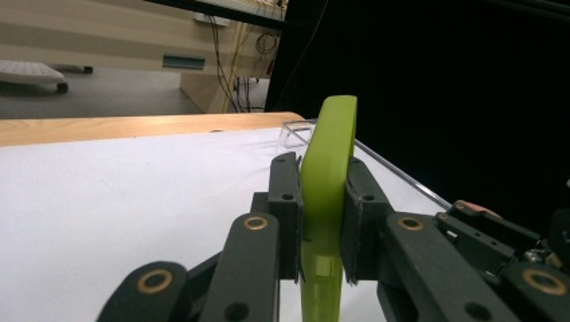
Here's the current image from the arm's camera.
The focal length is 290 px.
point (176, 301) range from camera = 5.0 cm
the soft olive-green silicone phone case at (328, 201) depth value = 9.0 cm
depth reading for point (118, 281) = 22.8 cm
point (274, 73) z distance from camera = 151.5 cm
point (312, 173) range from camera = 9.3 cm
